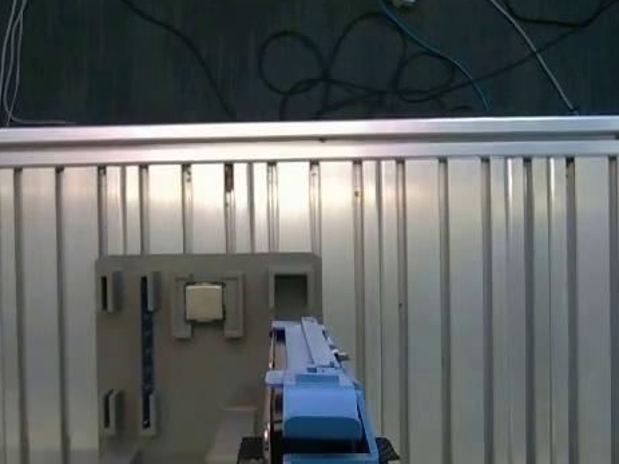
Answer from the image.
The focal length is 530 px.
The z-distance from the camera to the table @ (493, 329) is 50 cm.
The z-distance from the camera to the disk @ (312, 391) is 13 cm.
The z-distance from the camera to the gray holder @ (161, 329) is 48 cm.
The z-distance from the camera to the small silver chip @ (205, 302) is 47 cm.
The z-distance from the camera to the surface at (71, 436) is 48 cm.
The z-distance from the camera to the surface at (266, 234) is 49 cm.
